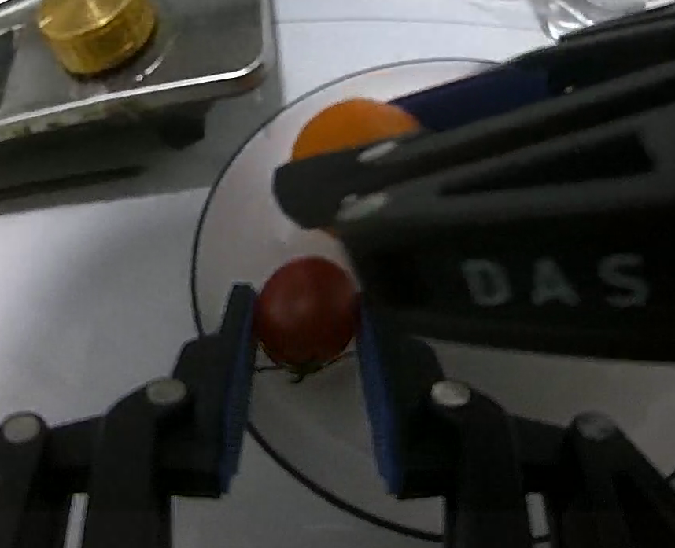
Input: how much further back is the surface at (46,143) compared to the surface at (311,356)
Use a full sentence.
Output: The surface at (46,143) is farther from the camera than the surface at (311,356) by 2.7 inches.
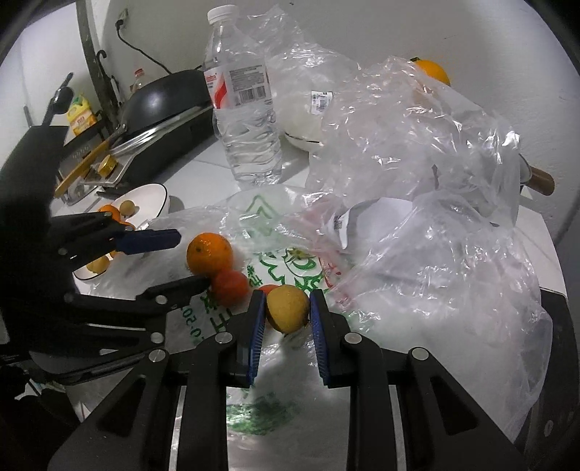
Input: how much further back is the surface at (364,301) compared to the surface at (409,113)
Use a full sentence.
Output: The surface at (364,301) is farther from the camera than the surface at (409,113) by 1.5 inches.
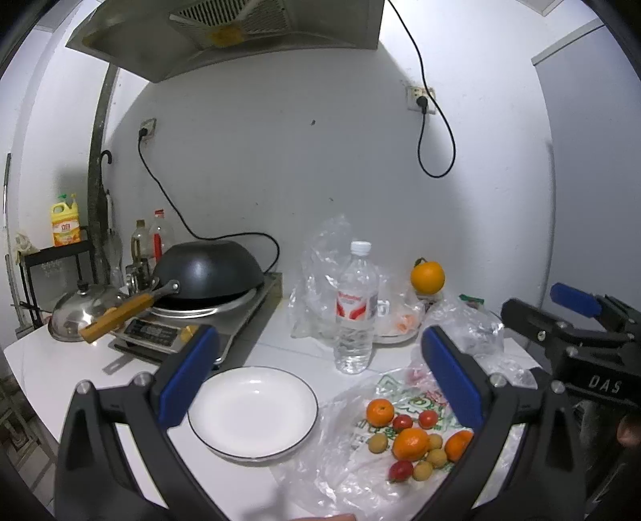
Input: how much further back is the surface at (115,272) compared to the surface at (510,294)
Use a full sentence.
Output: The surface at (115,272) is farther from the camera than the surface at (510,294) by 4.4 inches.
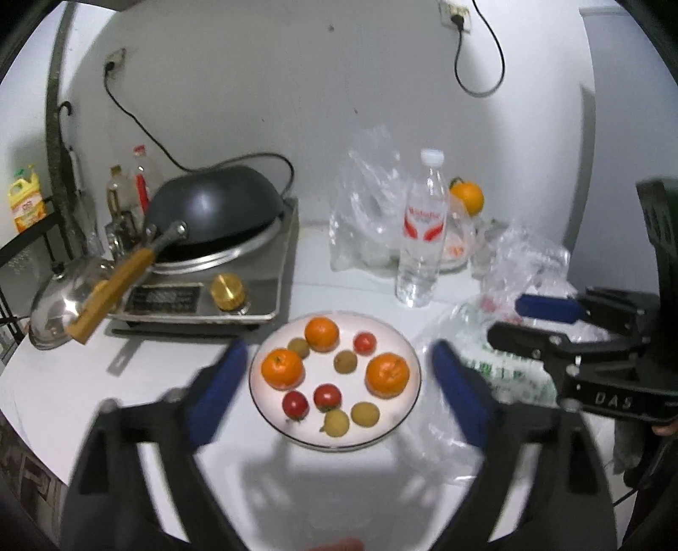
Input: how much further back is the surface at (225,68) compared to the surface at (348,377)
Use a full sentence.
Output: The surface at (225,68) is farther from the camera than the surface at (348,377) by 7.2 inches.
